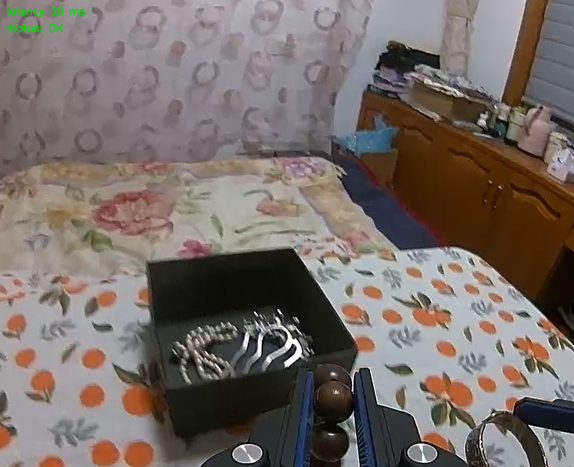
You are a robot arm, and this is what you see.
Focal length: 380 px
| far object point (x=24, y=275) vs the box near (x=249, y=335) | point (x=24, y=275) |
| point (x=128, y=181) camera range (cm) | 123 |
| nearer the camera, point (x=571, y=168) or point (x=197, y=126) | point (x=571, y=168) |
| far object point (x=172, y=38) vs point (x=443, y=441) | point (x=172, y=38) |
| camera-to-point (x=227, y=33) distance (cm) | 181 |
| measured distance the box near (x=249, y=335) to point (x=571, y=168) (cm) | 147 |
